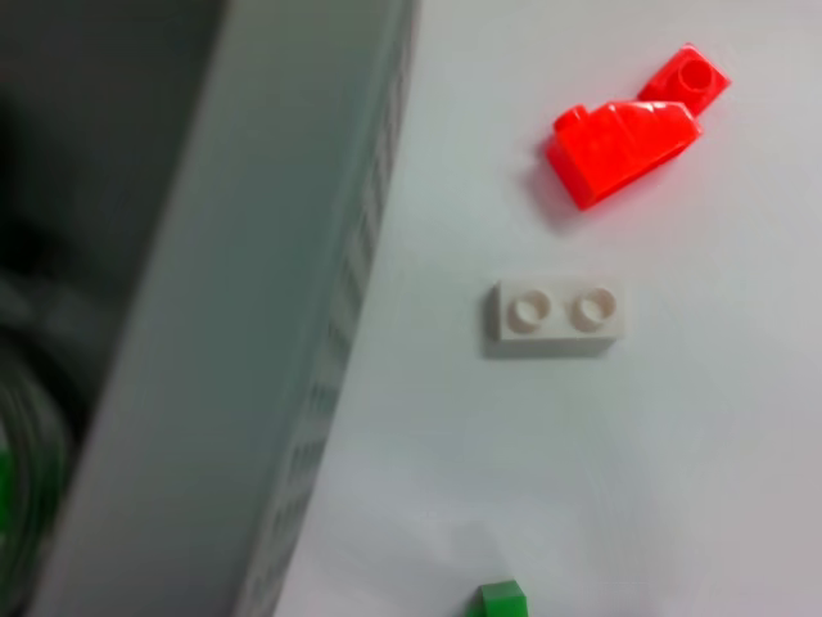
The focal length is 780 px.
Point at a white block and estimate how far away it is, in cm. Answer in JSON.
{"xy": [541, 307], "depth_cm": 19.4}
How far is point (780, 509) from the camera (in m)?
0.198
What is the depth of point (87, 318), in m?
0.200
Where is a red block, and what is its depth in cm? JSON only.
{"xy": [597, 151], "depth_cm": 19.6}
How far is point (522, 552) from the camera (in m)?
0.197
